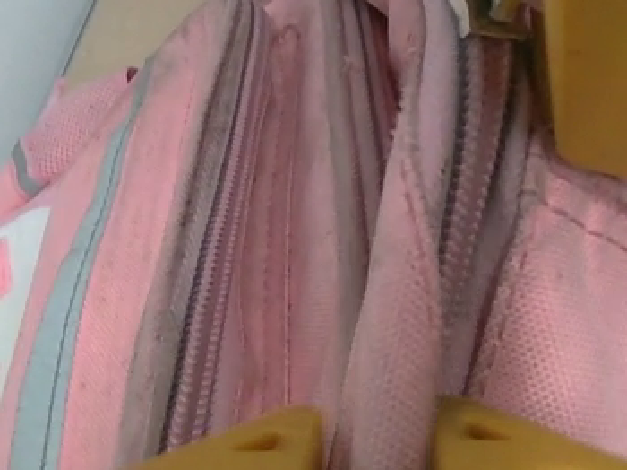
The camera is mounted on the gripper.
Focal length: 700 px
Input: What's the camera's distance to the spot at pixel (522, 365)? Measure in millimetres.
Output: 87 millimetres from the camera.
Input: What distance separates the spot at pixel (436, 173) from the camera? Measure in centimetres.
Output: It's roughly 8.8 centimetres from the lens.
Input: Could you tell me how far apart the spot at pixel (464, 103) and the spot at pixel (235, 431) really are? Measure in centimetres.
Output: It's about 5.1 centimetres.
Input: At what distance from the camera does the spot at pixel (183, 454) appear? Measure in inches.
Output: Maybe 3.1 inches.
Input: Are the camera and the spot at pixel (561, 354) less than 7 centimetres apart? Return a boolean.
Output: False
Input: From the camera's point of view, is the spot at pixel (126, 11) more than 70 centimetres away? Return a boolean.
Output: False
